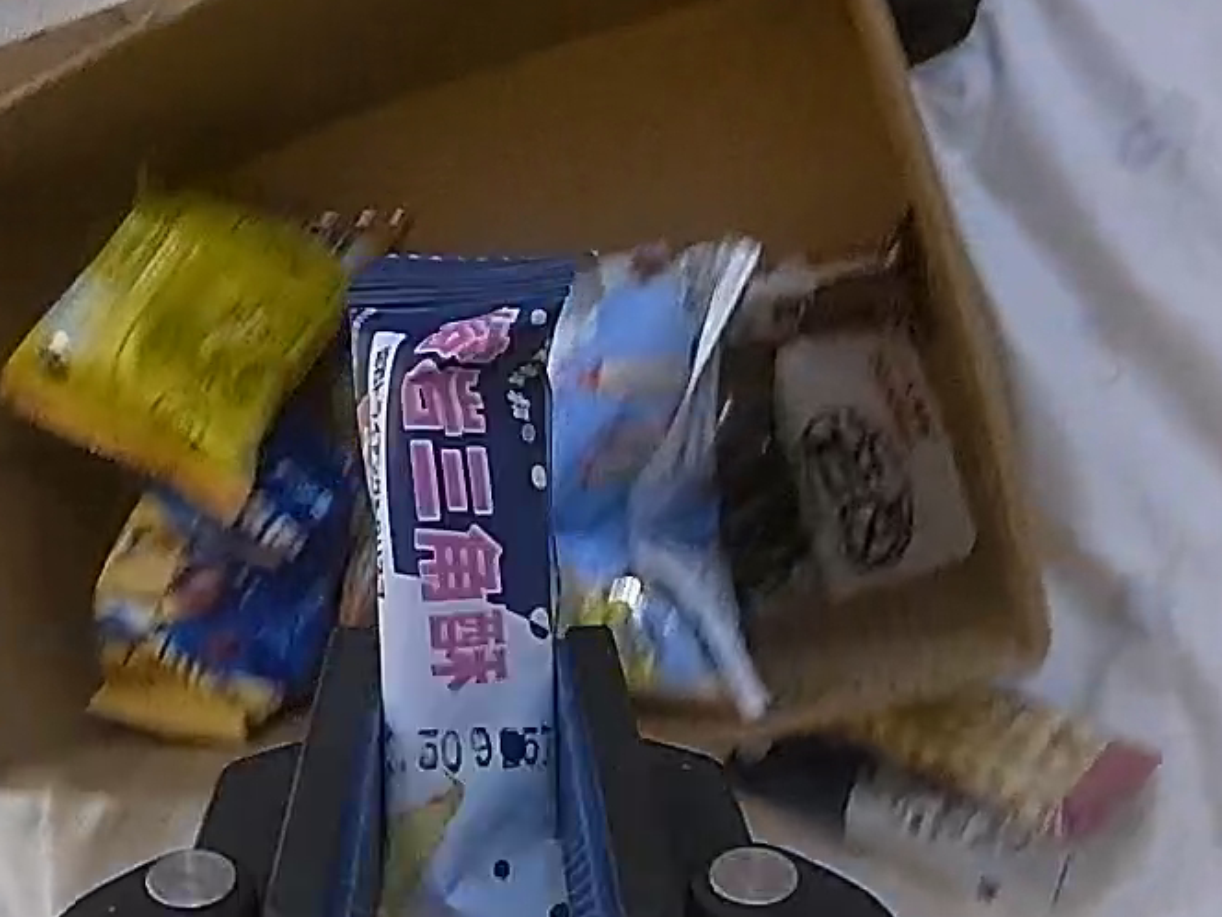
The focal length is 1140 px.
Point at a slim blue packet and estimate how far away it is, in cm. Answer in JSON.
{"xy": [449, 336], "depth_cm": 11.8}
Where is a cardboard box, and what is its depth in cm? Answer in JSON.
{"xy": [613, 19], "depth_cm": 31.3}
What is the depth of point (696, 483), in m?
0.232
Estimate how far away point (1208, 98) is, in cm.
27.3
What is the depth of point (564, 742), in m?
0.100
